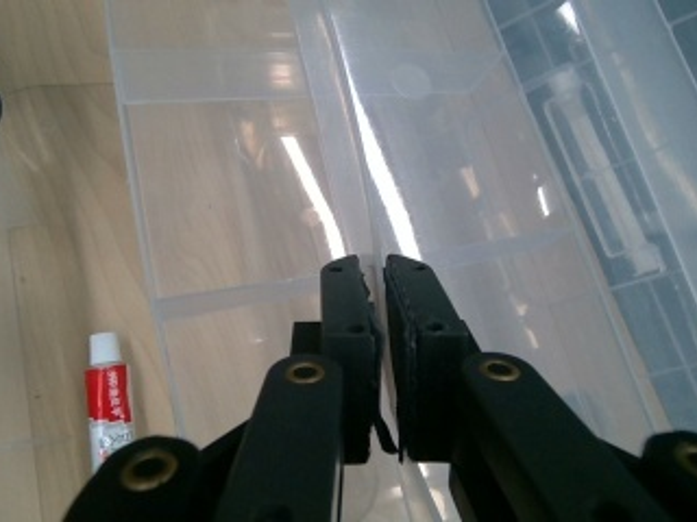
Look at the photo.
<question>distance camera the point at 9,227
[millimeters] A rough figure will do. Number only.</question>
<answer>257</answer>
<question>distance camera the point at 55,107
[millimeters] A rough figure will do. Number only.</question>
<answer>287</answer>
<question>distance camera the point at 266,216
[millimeters] A rough figure will do. Number only.</question>
<answer>307</answer>
<question>distance camera the point at 101,209
[millimeters] A rough figure will do. Number only.</question>
<answer>277</answer>
<question>distance camera the point at 205,396
[millimeters] A rough figure will do. Number only.</question>
<answer>264</answer>
<question>distance camera the point at 14,90
[millimeters] A rough figure will do. Number only.</question>
<answer>282</answer>
<question>Are the camera and the point at 38,90 separated by more than 400 mm? Yes or no?</question>
<answer>no</answer>
